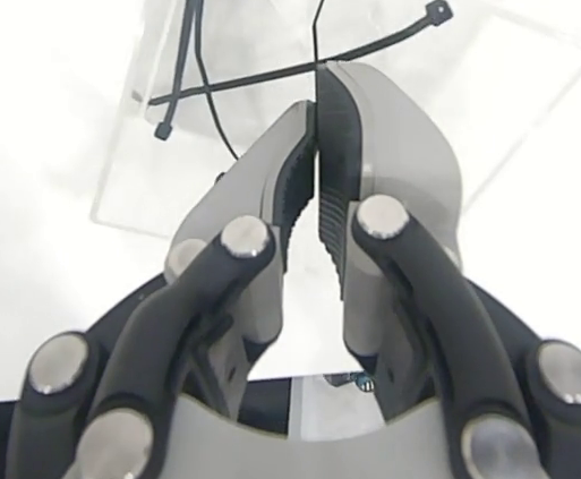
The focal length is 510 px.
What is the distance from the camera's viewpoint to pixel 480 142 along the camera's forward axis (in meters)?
0.17

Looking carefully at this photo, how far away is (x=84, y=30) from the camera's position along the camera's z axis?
0.451 feet

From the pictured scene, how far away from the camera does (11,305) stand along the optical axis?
24.0cm

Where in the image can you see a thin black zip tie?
(316, 39)

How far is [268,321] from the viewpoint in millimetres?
96

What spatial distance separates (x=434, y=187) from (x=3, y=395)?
0.28 metres

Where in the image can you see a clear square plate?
(518, 82)

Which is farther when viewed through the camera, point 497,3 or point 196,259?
point 497,3

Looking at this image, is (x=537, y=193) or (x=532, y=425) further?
(x=537, y=193)

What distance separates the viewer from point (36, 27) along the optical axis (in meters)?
0.14

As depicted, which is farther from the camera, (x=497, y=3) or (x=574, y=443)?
(x=497, y=3)

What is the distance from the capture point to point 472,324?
7.7 centimetres

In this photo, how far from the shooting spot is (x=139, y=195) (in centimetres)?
18.9

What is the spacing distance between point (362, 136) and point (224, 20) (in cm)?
6.4

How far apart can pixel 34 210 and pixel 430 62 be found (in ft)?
0.50

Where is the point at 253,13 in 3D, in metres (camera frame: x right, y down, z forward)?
(-0.011, -0.064, 0.132)

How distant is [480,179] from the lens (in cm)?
18.1

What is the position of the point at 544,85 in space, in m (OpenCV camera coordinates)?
(0.081, -0.049, 0.150)

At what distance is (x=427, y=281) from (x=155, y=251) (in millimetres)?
152
